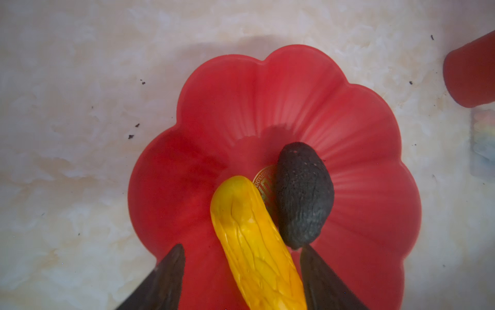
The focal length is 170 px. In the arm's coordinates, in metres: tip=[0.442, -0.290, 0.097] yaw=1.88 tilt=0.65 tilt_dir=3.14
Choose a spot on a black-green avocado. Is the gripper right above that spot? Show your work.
Black-green avocado: pixel (305, 193)
Going straight down, the gripper lands at: (227, 232)
Gap right in the image ≈ 0.064 m
Gap up in the image ≈ 0.028 m
Image right, in the arm's axes = (cos(yaw), sin(yaw)) = (cos(1.88), sin(1.88)) = (-0.304, 0.953)
Image up, in the arm's axes = (-sin(yaw), cos(yaw)) = (-0.953, -0.304)
Move = gap right · image right + gap up · image up = 0.064 · (-0.304, 0.953) + 0.028 · (-0.953, -0.304) = (-0.046, 0.052) m
Goal = tip + move = (0.442, -0.290) + (-0.046, 0.052) = (0.396, -0.238) m
Length of the move = √((-0.046)² + 0.052²) = 0.069 m
Lined up (within 0.02 m)? 0.069 ≥ 0.02, so no
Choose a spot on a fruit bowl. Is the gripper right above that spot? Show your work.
Fruit bowl: pixel (251, 106)
Going straight down, the gripper lands at: (227, 232)
Gap right in the image ≈ 0.025 m
Gap up in the image ≈ 0.105 m
Image right, in the arm's axes = (cos(yaw), sin(yaw)) = (cos(1.88), sin(1.88)) = (-0.304, 0.953)
Image up, in the arm's axes = (-sin(yaw), cos(yaw)) = (-0.953, -0.304)
Move = gap right · image right + gap up · image up = 0.025 · (-0.304, 0.953) + 0.105 · (-0.953, -0.304) = (-0.108, -0.008) m
Goal = tip + move = (0.442, -0.290) + (-0.108, -0.008) = (0.334, -0.298) m
Length of the move = √((-0.108)² + (-0.008)²) = 0.108 m
Lined up (within 0.02 m)? 0.108 ≥ 0.02, so no
